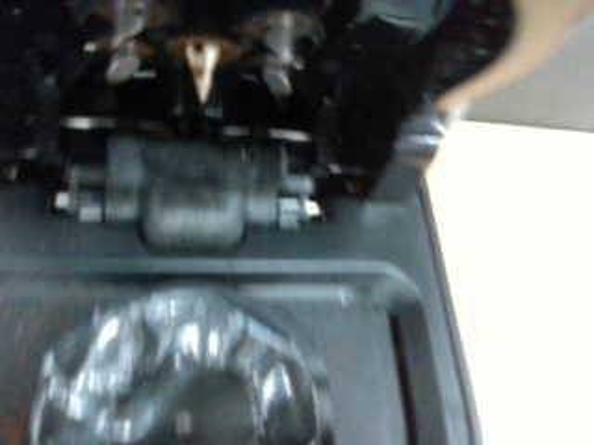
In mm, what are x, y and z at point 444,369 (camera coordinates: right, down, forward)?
(30, 32, 122)

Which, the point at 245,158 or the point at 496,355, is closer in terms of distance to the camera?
the point at 245,158

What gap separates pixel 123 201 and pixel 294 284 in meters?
0.042

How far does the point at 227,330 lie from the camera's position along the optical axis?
0.113 m

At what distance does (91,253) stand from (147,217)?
13 mm

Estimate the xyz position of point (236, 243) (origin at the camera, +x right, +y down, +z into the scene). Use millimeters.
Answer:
(-16, 5, 127)

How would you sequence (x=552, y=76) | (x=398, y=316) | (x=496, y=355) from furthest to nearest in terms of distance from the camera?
(x=552, y=76) → (x=496, y=355) → (x=398, y=316)

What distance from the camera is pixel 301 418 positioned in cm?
11.1

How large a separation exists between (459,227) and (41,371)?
1.343 ft

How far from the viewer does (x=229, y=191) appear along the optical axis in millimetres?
125

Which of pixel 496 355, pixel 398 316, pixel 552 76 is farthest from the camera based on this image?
pixel 552 76

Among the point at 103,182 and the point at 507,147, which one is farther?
the point at 507,147

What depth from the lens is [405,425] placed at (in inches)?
4.88

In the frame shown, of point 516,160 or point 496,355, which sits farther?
point 516,160

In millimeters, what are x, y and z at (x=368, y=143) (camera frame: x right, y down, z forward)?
(15, -18, 133)

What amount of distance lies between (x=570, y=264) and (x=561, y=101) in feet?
0.501

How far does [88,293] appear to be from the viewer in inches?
4.83

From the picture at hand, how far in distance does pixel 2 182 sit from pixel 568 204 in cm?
49.3

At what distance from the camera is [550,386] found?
42.3 centimetres

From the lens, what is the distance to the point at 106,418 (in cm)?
10.1

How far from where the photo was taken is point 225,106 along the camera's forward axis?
129mm

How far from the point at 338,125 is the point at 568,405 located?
369 mm

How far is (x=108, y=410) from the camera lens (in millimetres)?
102
